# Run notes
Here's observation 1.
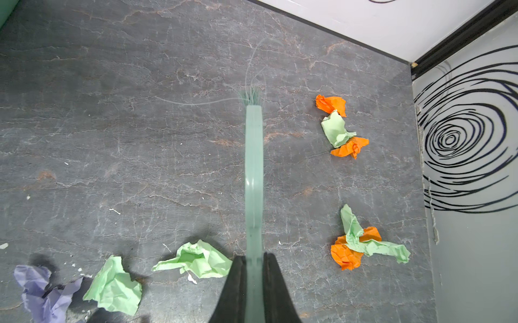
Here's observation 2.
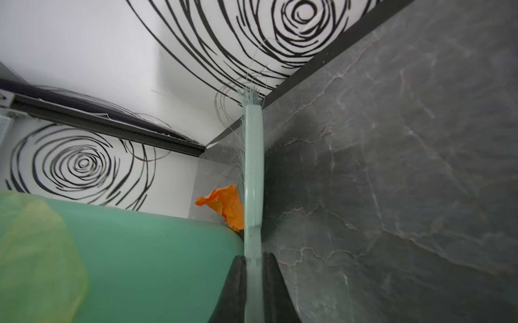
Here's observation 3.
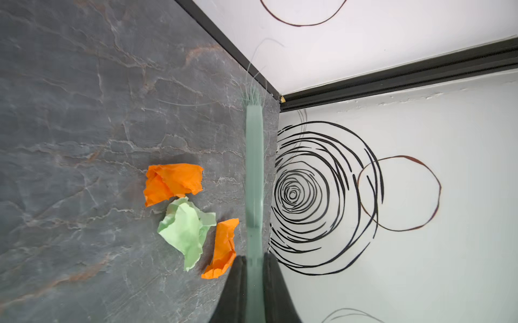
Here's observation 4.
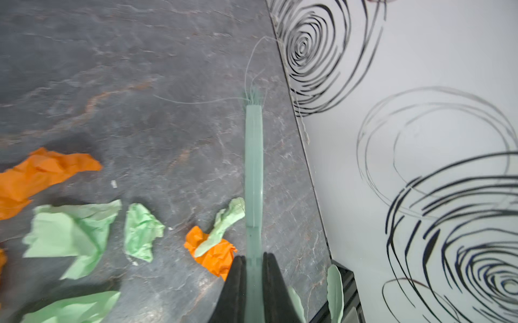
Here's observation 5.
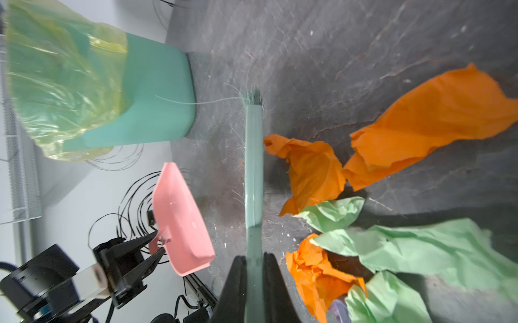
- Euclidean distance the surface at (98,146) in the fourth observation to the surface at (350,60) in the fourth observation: 428mm
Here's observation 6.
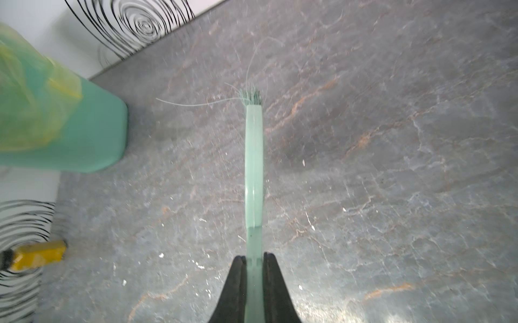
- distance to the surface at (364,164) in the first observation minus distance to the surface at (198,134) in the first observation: 56mm
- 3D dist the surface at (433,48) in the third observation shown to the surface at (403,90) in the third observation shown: 66mm
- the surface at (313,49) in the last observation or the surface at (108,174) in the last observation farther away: The surface at (108,174) in the last observation
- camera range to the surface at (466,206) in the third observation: 264mm
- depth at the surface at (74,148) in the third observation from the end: 196mm
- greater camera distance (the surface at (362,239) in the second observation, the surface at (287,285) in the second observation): The surface at (287,285) in the second observation
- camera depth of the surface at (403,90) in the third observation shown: 337mm
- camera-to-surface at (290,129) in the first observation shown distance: 340mm
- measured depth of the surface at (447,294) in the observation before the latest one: 105mm
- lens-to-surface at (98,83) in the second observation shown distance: 341mm
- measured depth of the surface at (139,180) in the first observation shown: 262mm
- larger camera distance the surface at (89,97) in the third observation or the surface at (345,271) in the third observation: The surface at (345,271) in the third observation
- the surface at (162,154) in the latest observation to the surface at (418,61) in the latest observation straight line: 475mm
